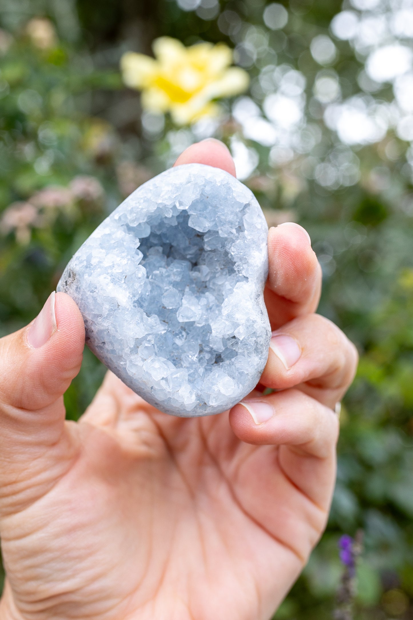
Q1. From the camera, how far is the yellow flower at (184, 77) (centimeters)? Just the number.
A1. 43.5

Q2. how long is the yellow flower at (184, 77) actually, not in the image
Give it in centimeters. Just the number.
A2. 8.5

